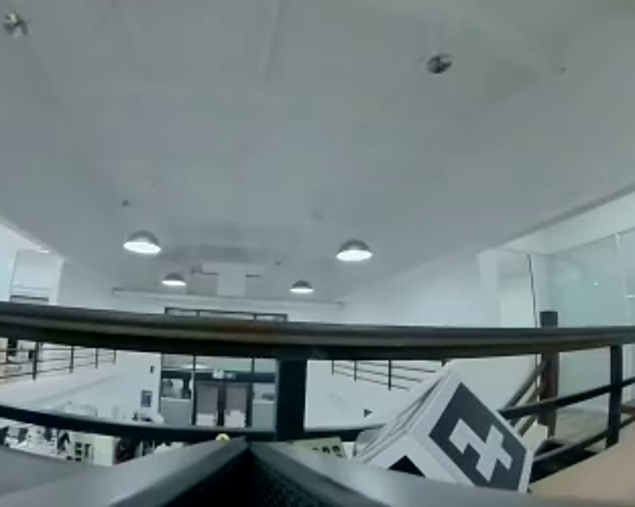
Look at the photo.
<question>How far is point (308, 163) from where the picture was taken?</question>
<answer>4.231 meters</answer>
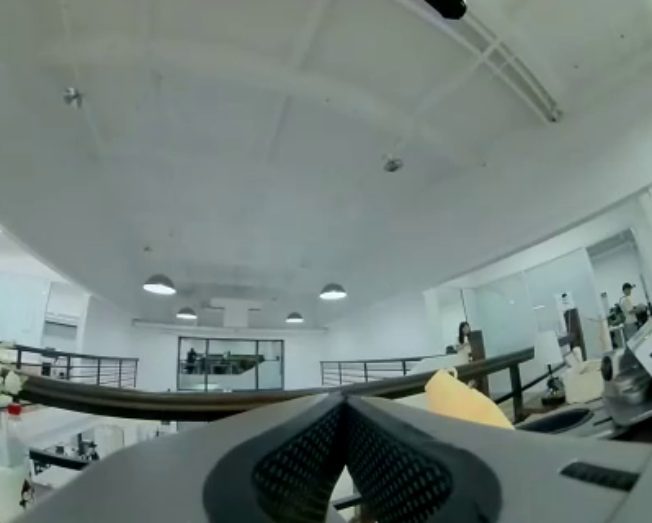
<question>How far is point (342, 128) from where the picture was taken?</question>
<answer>2.682 meters</answer>
